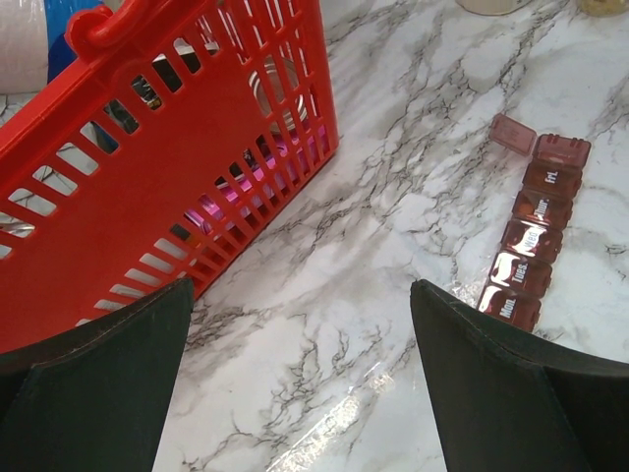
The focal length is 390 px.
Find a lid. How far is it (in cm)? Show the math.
Location: (512, 133)
Edges: (491, 124), (533, 145)
Span in the image = √((533 − 491)² + (145 − 124)²) = 47 px
Physical span ≈ 3.9 cm
Distance from the camera = focal length × physical span ÷ span in the image = 390 × 3.9 ÷ 47 = 32.4 cm
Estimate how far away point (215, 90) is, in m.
0.23
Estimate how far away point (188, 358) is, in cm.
35.6
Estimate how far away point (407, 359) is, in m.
0.30
